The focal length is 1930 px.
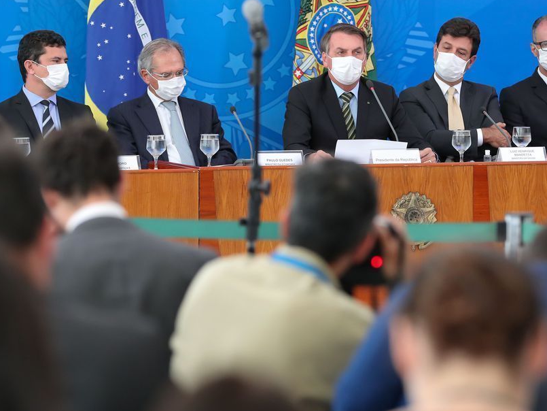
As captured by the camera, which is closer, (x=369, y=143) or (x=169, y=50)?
(x=369, y=143)

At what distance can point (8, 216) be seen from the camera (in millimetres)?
2472

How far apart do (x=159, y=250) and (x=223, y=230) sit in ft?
12.0

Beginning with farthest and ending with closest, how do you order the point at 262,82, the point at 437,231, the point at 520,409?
the point at 262,82
the point at 437,231
the point at 520,409

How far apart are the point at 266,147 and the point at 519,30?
6.23 ft

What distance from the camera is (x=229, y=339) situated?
3.38 m

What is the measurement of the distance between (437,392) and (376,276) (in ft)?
8.58

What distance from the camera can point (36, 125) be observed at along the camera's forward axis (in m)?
10.5

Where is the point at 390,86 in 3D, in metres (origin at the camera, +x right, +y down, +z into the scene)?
(0.68, -0.69, 11.22)

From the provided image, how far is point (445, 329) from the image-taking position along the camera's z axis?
196 centimetres

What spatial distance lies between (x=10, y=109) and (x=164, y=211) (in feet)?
7.00

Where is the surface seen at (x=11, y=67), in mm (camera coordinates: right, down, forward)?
(-1709, -897, 12534)

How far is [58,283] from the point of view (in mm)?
3797

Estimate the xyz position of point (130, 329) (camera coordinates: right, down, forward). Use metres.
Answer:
(-0.22, 0.19, 2.92)

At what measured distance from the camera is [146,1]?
12.4m

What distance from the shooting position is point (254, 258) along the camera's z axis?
3.65 meters

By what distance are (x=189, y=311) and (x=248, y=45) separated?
9.69 meters

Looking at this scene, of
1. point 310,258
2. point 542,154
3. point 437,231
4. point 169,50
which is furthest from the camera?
point 169,50

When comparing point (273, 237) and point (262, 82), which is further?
point (262, 82)

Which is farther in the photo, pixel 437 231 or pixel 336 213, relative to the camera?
pixel 437 231

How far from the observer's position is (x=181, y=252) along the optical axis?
4.15 m

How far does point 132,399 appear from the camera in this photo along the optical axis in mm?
2938

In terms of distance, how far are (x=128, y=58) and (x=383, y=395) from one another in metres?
9.34
